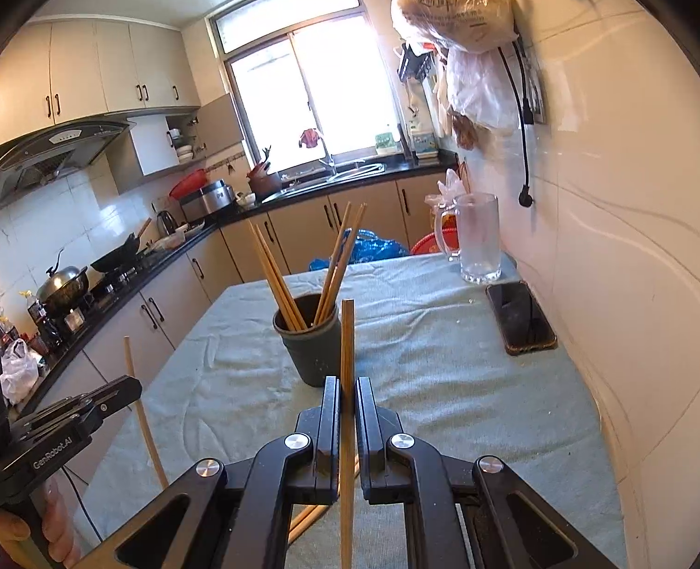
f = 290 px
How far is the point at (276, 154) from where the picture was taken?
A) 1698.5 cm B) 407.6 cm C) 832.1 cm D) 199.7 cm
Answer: D
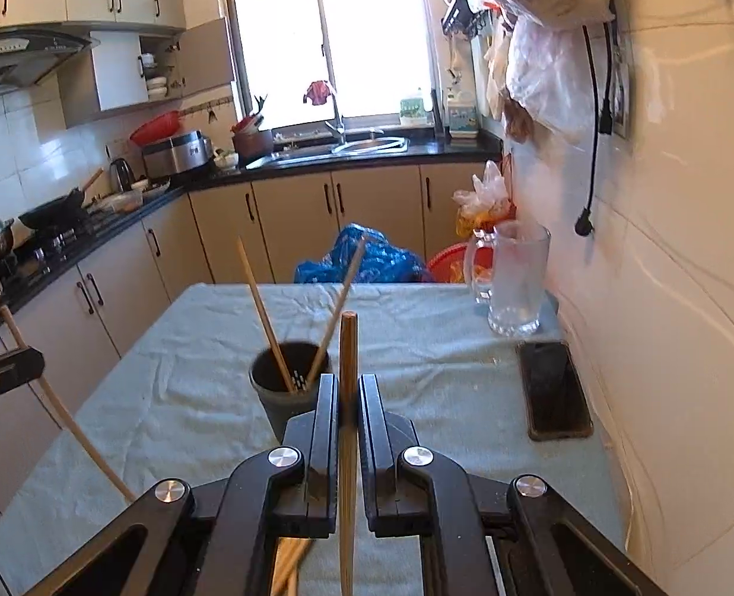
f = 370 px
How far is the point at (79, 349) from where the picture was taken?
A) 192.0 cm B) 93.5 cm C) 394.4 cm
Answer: B
